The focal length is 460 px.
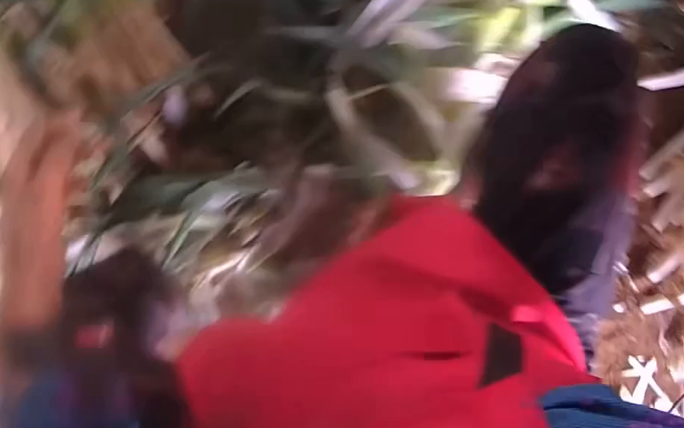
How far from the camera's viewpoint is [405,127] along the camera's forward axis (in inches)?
24.63

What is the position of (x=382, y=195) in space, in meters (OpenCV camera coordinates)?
(0.056, -0.025, 0.634)

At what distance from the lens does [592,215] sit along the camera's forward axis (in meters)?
0.352

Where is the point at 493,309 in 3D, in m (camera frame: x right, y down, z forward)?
(0.122, 0.079, 0.353)

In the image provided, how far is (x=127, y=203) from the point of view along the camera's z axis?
742mm

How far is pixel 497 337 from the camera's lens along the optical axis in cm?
33.7

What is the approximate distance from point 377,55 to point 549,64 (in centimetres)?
33.5

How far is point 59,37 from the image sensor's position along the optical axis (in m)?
0.626

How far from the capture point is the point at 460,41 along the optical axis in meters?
0.646

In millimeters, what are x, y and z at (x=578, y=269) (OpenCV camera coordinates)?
(206, 52, 363)

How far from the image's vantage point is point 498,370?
1.040 feet

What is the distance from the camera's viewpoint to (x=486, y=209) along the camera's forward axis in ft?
1.318

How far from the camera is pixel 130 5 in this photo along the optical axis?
0.687 metres
